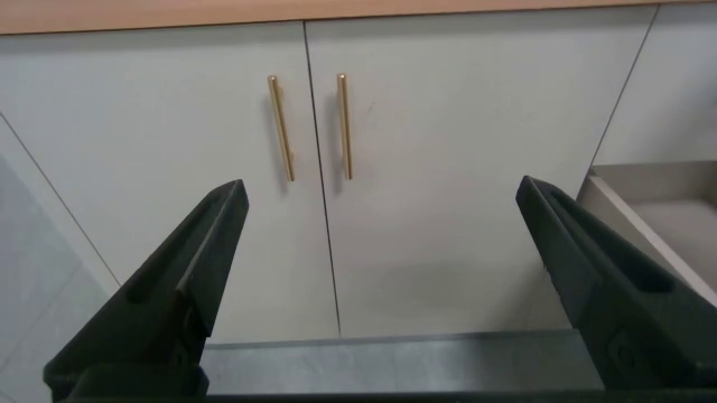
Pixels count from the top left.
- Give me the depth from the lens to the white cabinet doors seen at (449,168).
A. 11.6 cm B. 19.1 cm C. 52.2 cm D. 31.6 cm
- C.
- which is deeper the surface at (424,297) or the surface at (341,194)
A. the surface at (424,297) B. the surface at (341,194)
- A.
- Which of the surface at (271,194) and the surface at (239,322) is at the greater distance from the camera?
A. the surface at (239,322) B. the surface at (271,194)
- A.
